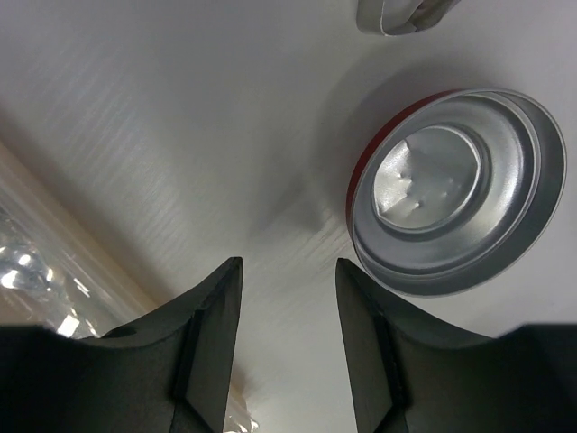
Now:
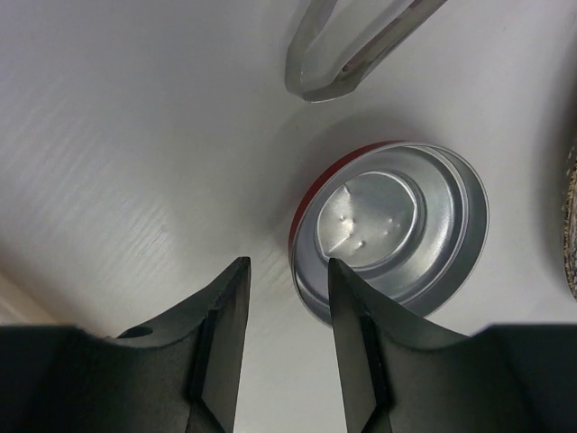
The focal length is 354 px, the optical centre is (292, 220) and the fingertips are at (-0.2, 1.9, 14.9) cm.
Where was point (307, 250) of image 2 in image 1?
[364, 212]
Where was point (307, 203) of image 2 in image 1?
[365, 163]
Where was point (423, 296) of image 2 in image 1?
[483, 260]
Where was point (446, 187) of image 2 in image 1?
[517, 140]
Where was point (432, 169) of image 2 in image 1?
[502, 121]
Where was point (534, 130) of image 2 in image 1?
out of view
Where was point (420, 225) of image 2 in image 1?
[483, 184]
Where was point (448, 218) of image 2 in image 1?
[515, 178]
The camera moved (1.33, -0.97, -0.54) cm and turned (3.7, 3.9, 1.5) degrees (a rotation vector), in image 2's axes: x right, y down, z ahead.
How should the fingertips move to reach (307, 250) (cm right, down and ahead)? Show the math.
Match in image 1: (364, 212)
Lens distortion: small
Corrected for the turn = (364, 212) rotated by (-3.7, -3.9, -1.5) degrees = (339, 233)
Shift in x = 339 - 307 = 32 px
Pixels from centre = 339 - 292 = 47 px
Depth = (focal length × move right - pixels from centre × move ahead) / shift = (354 × 1.33 - 47 × (-0.54)) / 32 = (470.82 - (-25.38)) / 32 = 496.2 / 32 = 15.5 cm
Right of the camera = (x - centre x) × depth / focal length = (307 - 292) × 15.5 / 354 = 0.7 cm
Down from the camera = (y - centre y) × depth / focal length = (250 - 220) × 15.5 / 354 = 1.3 cm
From the fingertips = (right, down, depth) - fingertips = (0.7, 1.3, 15.5) - (-0.2, 1.9, 14.9) = (0.9, -0.6, 0.6) cm
Between the fingers? maybe
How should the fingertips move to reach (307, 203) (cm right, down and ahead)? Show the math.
Match in image 1: (365, 163)
Lens distortion: small
Corrected for the turn = (365, 163) rotated by (-3.7, -3.9, -1.5) degrees = (339, 185)
Shift in x = 339 - 307 = 32 px
Pixels from centre = 339 - 292 = 47 px
Depth = (focal length × move right - pixels from centre × move ahead) / shift = (354 × 1.33 - 47 × (-0.54)) / 32 = (470.82 - (-25.38)) / 32 = 496.2 / 32 = 15.5 cm
Right of the camera = (x - centre x) × depth / focal length = (307 - 292) × 15.5 / 354 = 0.7 cm
Down from the camera = (y - centre y) × depth / focal length = (203 - 220) × 15.5 / 354 = -0.7 cm
From the fingertips = (right, down, depth) - fingertips = (0.7, -0.7, 15.5) - (-0.2, 1.9, 14.9) = (0.9, -2.6, 0.6) cm
Between the fingers? no
